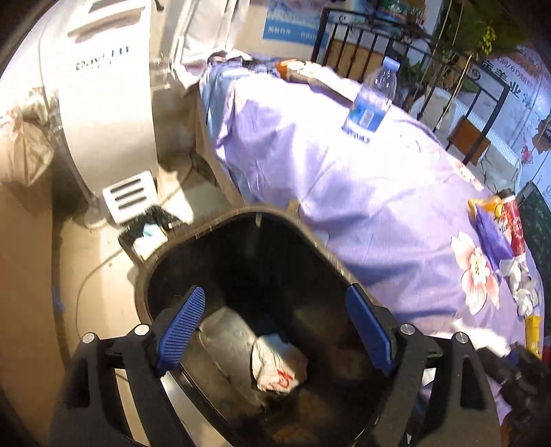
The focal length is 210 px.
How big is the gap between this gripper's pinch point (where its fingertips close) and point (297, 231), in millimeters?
132

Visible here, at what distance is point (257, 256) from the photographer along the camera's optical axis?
32.5 centimetres

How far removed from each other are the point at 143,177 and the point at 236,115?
57.3 centimetres

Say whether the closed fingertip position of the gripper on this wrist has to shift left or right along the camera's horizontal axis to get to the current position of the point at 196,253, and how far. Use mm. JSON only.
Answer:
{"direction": "left", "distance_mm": 97}

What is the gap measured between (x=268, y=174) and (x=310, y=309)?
0.25 m

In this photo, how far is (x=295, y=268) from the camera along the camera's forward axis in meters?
0.29

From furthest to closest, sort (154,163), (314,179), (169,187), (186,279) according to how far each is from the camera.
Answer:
(169,187), (154,163), (314,179), (186,279)

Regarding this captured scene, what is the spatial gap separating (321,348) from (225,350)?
212mm

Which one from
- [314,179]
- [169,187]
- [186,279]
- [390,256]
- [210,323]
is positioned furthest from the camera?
[169,187]

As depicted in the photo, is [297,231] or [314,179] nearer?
[297,231]

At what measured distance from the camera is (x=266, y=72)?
53.3cm

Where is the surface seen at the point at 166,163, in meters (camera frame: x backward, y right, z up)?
(-1.163, -0.700, 0.429)

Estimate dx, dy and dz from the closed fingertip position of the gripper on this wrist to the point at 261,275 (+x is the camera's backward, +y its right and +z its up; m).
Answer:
(-0.240, -0.026, -0.044)

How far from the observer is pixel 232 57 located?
64.1cm

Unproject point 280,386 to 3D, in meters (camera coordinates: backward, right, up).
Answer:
(-0.347, 0.008, -0.317)

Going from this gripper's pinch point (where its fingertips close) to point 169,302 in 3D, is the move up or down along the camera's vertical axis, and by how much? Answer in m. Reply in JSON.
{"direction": "down", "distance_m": 0.058}

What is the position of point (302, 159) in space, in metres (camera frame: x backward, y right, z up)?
(-0.330, 0.042, 0.117)

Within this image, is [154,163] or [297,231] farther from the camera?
[154,163]

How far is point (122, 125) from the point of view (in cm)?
52.6

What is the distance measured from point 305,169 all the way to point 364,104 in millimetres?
184

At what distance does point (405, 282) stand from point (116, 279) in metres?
0.99

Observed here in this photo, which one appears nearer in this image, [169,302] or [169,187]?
[169,302]

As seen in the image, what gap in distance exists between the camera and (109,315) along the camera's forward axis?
0.61 metres

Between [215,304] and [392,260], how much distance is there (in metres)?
0.35

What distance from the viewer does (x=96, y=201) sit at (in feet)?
2.73

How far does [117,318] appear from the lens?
0.62 m

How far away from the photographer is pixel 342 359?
0.936 ft
